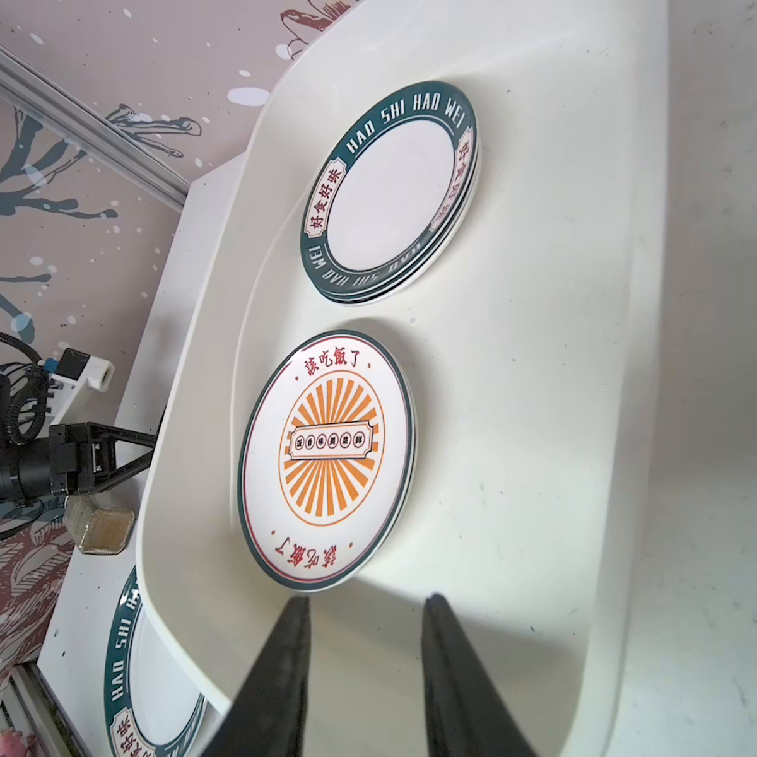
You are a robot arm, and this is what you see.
Is the green-rimmed plate at pixel (135, 662) less than 95 centimeters from where the fingers end?
=> Yes
Would the gripper still be short of the white plastic bin at pixel (547, 393) after advancing 25 centimeters in the direction it points?
=> No
The white plastic bin at pixel (547, 393) - right of the hand or not?
=> Yes
